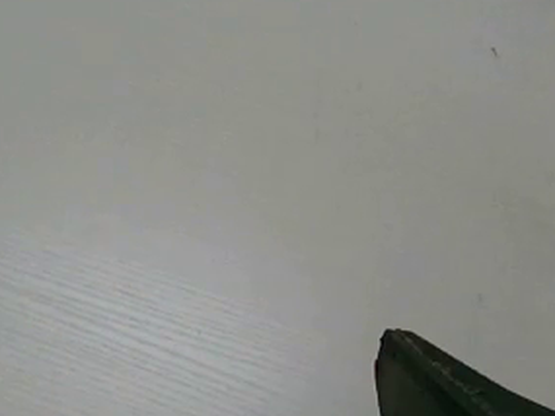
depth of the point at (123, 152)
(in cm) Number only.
50.0

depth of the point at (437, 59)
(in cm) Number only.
63.5

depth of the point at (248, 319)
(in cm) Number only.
48.5

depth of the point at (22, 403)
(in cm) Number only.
41.3

